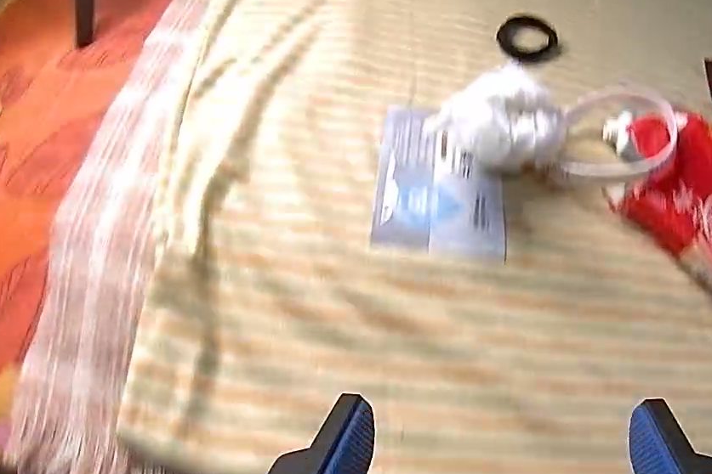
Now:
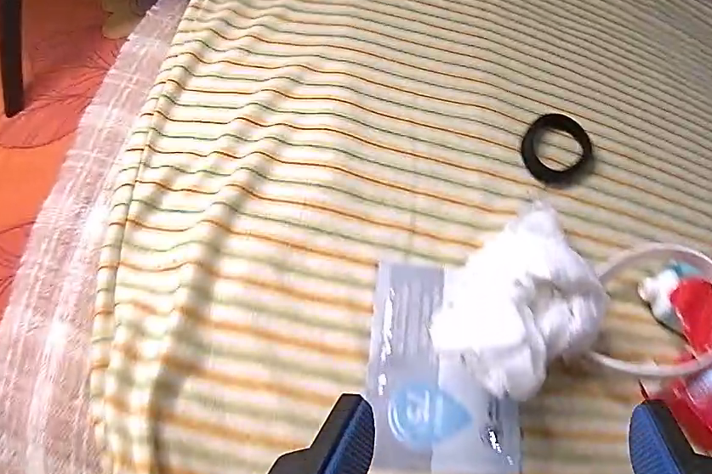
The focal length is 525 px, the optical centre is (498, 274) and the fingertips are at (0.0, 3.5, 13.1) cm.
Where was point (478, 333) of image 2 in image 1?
[463, 141]
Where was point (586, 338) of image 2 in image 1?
[552, 145]
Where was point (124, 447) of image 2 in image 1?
[178, 231]
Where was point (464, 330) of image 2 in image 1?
[452, 139]
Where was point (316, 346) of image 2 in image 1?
[338, 162]
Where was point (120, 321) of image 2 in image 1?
[182, 153]
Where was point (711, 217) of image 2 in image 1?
[669, 91]
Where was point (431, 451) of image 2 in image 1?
[429, 231]
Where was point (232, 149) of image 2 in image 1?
[270, 47]
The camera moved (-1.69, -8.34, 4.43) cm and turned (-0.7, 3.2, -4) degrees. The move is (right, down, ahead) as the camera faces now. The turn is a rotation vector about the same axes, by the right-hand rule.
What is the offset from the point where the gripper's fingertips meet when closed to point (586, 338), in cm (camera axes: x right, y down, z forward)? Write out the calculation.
Match in image 1: (552, 145)
Lens distortion: small
Corrected for the turn = (552, 145) rotated by (0.7, -3.2, 4) degrees = (532, 142)
Disparity in y = 142 - 338 = -196 px
Pixels from centre = 142 - 274 = -132 px
Depth = (focal length * move down - pixels from centre * move ahead) / disparity = (525 * (-8.34) - (-132) * 4.43) / (-196) = (-4378.5 - (-584.76)) / (-196) = -3793.74 / (-196) = 19.4 cm
Right of the camera = (x - centre x) * depth / focal length = (586 - 498) * 19.4 / 525 = 3.3 cm
Down from the camera = (y - centre y) * depth / focal length = (338 - 274) * 19.4 / 525 = 2.4 cm
Offset = (right, down, depth) - fingertips = (3.3, 2.4, 19.4) - (0.0, 3.5, 13.1) = (3.3, -1.1, 6.3) cm
Between the fingers? no
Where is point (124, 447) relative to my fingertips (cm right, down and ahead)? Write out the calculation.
Match in image 1: (178, 231)
Lens distortion: too large to triangulate
Depth by eye ~ 12.7 cm
Right of the camera ~ -11.7 cm
Down from the camera ~ 5.4 cm
Offset = (right, down, depth) - fingertips = (-11.7, 5.4, 12.7) - (0.0, 3.5, 13.1) = (-11.7, 1.9, -0.4) cm
Between the fingers? no
